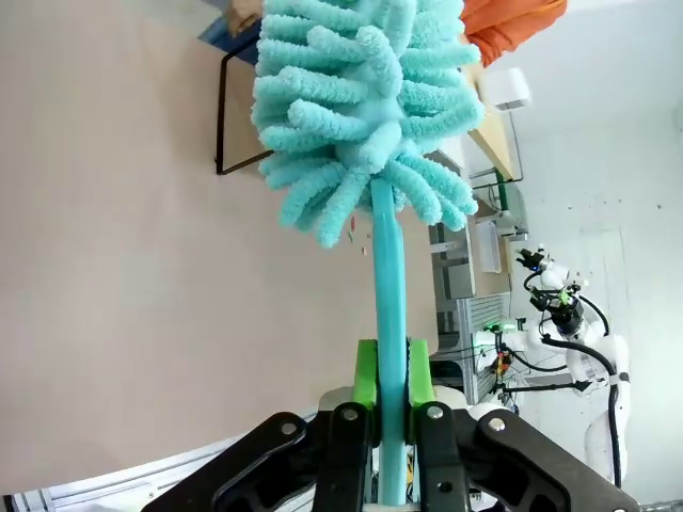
[request] How far does the camera sit from the spot at <541, 52>? Give it in centimetres. Digits only.
[reply] 201.6
[request] The spot at <212, 400> to the turquoise fluffy duster located at <363, 106>, how far? Give it in centimetres. Digits only.
[reply] 46.8
[request] the depth at the turquoise fluffy duster located at <363, 106>? Give it in centimetres. Digits only.
[reply] 11.8
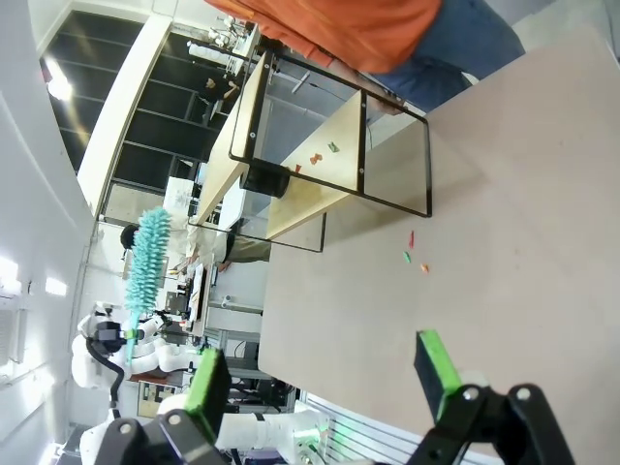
[request] How far does the camera sit from the shelf located at <320, 165>? Give it in centimetres. Digits only.
[reply] 65.1
[request] The spot at <63, 412> to the spot at <66, 390>, how far? Give it in centimetres. Digits only.
[reply] 39.4
[request] the depth at the spot at <555, 255>? Give it in centimetres. Digits only.
[reply] 36.1
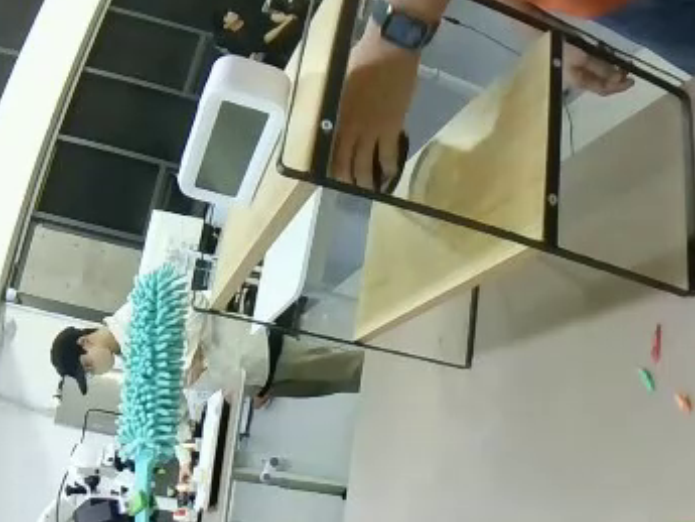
[request] How far does the camera sit from the shelf located at <438, 180>? Give it in centimetres. Digits only.
[reply] 73.3
[request] The spot at <379, 319> to the spot at <232, 190>, how far? Give it in centimetres. Digits only.
[reply] 24.0
[request] the depth at the spot at <31, 337>? Give it in centimetres. Digits only.
[reply] 560.1
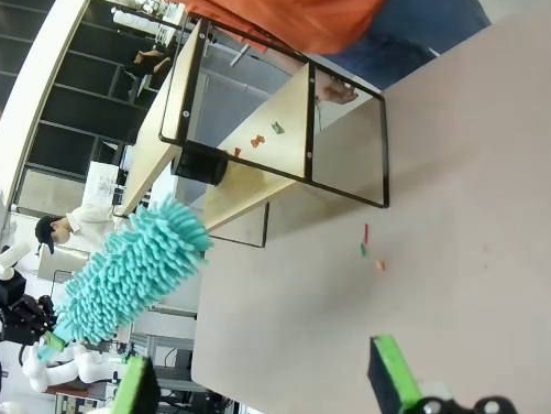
[request] How far does the camera sit from the spot at <2, 74>? Give it in centimetres. Digits only.
[reply] 469.4
[request] The table located at <471, 203> to the shelf located at <252, 181>, how far? Give it in centimetres. Digits only.
[reply] 35.9
[request] the depth at the shelf located at <252, 181>? Give it in centimetres. Digits only.
[reply] 67.3
